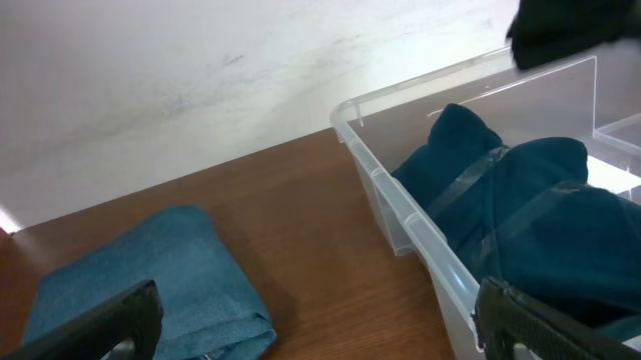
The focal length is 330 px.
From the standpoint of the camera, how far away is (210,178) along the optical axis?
0.581 metres

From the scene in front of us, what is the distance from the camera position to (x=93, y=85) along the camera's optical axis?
1.738 feet

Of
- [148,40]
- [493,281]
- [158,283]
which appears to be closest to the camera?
[493,281]

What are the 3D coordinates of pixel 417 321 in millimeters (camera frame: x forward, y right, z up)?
(255, 75, -111)

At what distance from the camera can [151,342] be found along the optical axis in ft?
0.293

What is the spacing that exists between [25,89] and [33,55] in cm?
5.9

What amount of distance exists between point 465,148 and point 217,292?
24.5cm

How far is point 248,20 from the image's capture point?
52.1cm

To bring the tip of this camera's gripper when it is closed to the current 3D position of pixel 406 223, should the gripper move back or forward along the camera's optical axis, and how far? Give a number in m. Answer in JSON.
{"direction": "forward", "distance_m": 0.072}

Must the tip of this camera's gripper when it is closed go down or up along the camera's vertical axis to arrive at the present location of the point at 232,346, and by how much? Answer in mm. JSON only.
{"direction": "down", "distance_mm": 95}

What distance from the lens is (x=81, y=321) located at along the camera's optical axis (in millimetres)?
68

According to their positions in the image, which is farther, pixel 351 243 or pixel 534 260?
pixel 351 243

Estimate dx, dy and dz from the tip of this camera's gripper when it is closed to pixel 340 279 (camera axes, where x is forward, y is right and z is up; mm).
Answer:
(216, 18, -61)

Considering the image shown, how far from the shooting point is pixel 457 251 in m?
0.236

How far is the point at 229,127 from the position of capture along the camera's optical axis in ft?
1.965

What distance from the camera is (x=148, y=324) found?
88 millimetres

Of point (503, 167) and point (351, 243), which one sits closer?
point (503, 167)

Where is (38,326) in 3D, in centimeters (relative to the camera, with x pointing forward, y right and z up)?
(29.0, -25.5, -13.2)

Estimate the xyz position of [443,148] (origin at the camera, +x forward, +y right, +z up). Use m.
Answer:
(0.291, 0.109, 0.029)

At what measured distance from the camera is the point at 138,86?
1.775ft

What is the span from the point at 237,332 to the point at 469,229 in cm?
19.2

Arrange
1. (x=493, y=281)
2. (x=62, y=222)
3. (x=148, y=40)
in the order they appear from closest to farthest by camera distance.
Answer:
(x=493, y=281)
(x=148, y=40)
(x=62, y=222)

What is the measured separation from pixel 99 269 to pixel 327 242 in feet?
0.785

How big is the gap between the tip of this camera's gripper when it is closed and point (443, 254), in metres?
0.072

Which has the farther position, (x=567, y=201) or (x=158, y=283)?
(x=158, y=283)

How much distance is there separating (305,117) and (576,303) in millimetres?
501

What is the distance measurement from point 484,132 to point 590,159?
0.165 m
